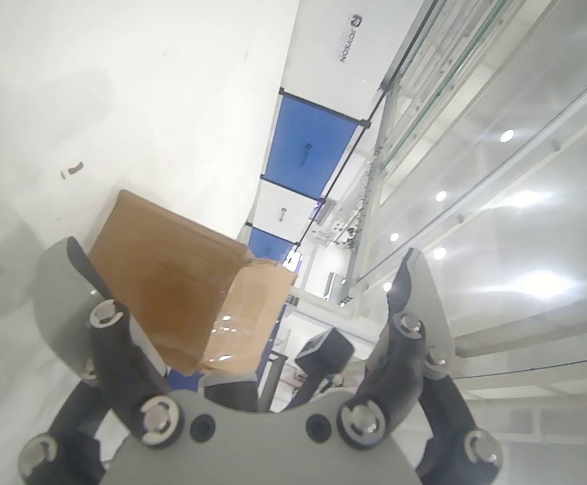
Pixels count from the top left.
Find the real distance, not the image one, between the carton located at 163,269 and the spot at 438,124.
approx. 620 cm

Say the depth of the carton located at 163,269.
approx. 14 cm

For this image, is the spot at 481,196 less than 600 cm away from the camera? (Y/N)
Y

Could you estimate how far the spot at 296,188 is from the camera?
approx. 400 cm

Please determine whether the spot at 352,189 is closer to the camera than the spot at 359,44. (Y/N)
N

